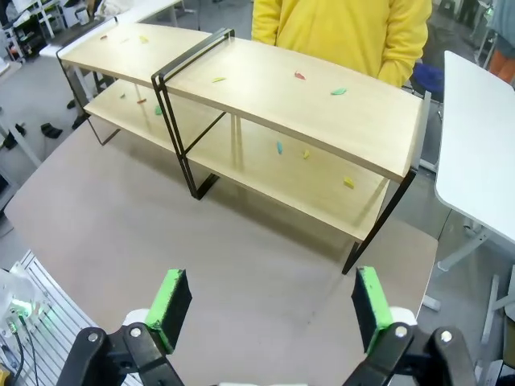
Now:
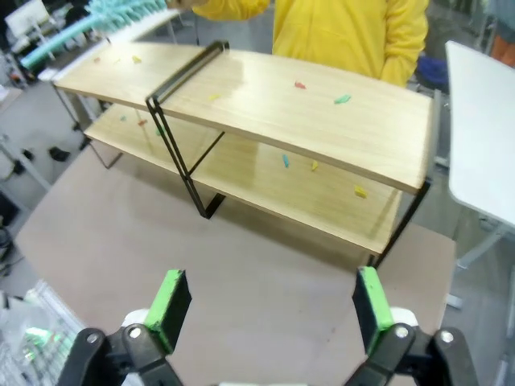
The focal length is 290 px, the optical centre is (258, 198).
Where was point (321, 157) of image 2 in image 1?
[315, 142]
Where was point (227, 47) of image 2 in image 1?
[232, 34]
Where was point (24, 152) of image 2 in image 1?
[16, 127]
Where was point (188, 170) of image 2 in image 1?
[184, 149]
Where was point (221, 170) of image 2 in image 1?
[217, 151]
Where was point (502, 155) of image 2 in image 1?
[489, 163]
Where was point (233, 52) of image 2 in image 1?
[238, 40]
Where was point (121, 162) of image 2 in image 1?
[115, 140]
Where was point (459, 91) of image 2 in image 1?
[452, 98]
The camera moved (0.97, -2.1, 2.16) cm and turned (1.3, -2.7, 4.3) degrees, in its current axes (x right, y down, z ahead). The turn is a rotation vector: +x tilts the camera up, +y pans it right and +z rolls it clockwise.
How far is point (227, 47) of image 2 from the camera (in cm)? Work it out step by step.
In image 1: (232, 34)
Lens distortion: too large to triangulate
Estimated depth ≈ 52.1 cm
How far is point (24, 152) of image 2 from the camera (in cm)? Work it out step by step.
In image 1: (16, 127)
Lens distortion: too large to triangulate
Estimated depth ≈ 223.1 cm
